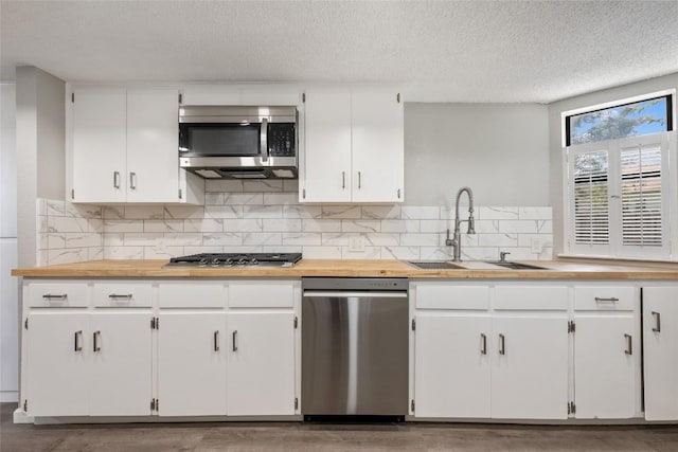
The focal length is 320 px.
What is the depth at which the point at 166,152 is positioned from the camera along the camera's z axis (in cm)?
238

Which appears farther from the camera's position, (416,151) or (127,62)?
(416,151)

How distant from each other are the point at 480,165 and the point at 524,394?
5.78 feet

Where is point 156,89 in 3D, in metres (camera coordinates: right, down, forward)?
(-1.36, -1.02, 2.36)

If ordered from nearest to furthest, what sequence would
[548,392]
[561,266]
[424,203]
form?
[548,392] < [561,266] < [424,203]

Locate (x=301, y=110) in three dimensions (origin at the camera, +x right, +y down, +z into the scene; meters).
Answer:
(-0.28, -0.86, 2.36)

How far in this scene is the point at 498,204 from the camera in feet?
9.03

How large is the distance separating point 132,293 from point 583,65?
330 cm

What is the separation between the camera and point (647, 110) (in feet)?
7.81

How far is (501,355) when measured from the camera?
1.97m

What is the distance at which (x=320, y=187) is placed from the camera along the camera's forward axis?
7.80ft

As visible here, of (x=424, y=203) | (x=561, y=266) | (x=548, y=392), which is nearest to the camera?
(x=548, y=392)

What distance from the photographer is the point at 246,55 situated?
6.67ft

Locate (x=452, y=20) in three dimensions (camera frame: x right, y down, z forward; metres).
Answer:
(0.61, -1.10, 1.70)

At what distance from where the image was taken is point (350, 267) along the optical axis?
2084mm

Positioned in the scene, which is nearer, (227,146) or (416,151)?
(227,146)

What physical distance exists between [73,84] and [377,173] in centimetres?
236

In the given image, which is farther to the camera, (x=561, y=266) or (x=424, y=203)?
(x=424, y=203)

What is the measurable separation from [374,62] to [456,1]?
2.09ft

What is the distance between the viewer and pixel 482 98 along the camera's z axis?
2.66 m

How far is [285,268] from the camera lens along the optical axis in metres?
2.02

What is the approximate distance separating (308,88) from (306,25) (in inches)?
25.0

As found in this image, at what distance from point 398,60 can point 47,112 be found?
8.09 ft
